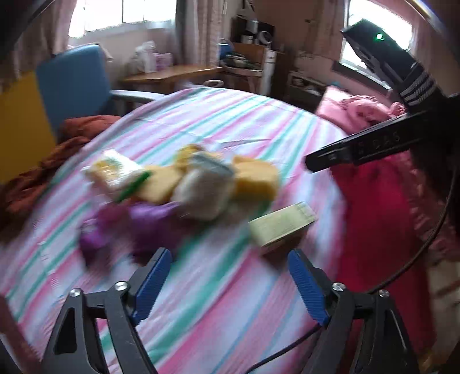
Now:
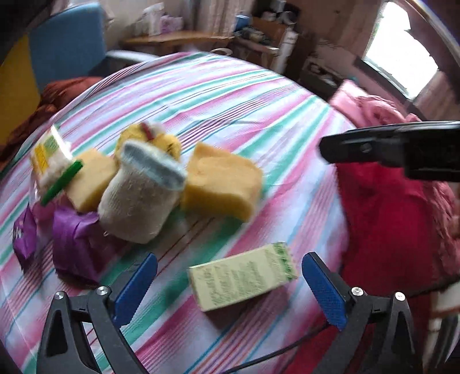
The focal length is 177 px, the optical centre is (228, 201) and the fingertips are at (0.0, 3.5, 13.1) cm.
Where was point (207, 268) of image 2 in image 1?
[261, 219]
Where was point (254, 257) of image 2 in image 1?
[287, 210]
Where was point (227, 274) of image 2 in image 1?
[274, 221]
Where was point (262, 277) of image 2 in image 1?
[296, 221]
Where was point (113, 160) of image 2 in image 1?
[176, 168]
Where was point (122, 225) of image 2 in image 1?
[199, 206]
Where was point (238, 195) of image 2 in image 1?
[268, 181]
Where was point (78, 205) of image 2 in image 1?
[154, 199]
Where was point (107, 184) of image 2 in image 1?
[177, 182]
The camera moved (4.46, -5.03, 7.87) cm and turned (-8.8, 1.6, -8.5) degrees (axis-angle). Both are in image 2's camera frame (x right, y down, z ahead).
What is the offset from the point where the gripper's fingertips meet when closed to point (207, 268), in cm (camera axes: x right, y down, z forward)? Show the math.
Same point in image 1: (261, 219)
Lens distortion: small
With the camera's turn undone = (261, 219) rotated by (8.8, -1.6, 8.5) degrees = (255, 196)
Shift in y = 196 - 268 = -72 px
Pixels from centre = 196 - 201 = -5 px
Depth = (focal length × move down - pixels from centre × move ahead) / shift = (177 × (-5.03) - (-5) × 7.87) / (-72) = (-890.31 - (-39.35)) / (-72) = -850.96 / (-72) = 11.8 cm
Right of the camera ≈ -1.5 cm
Down from the camera ≈ 4.7 cm
Offset = (right, down, depth) - fingertips = (-1.5, 4.7, 11.8) - (0.0, 3.5, 13.1) = (-1.5, 1.2, -1.3) cm
Would the fingertips close on that exact spot? yes
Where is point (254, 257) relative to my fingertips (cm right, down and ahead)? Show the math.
Same point in image 1: (287, 210)
Lens distortion: small
With the camera's turn undone = (287, 210) rotated by (8.8, -1.6, 8.5) degrees = (282, 191)
Shift in y = 191 - 257 = -66 px
Pixels from centre = 191 - 201 = -10 px
Depth = (focal length × move down - pixels from centre × move ahead) / shift = (177 × (-5.03) - (-10) × 7.87) / (-66) = (-890.31 - (-78.7)) / (-66) = -811.61 / (-66) = 12.3 cm
Right of the camera = (x - centre x) × depth / focal length = (254 - 228) × 12.3 / 177 = 1.8 cm
Down from the camera = (y - centre y) × depth / focal length = (257 - 201) × 12.3 / 177 = 3.9 cm
Offset = (right, down, depth) - fingertips = (1.8, 3.9, 12.3) - (0.0, 3.5, 13.1) = (1.8, 0.4, -0.8) cm
Would the fingertips close on that exact spot? yes
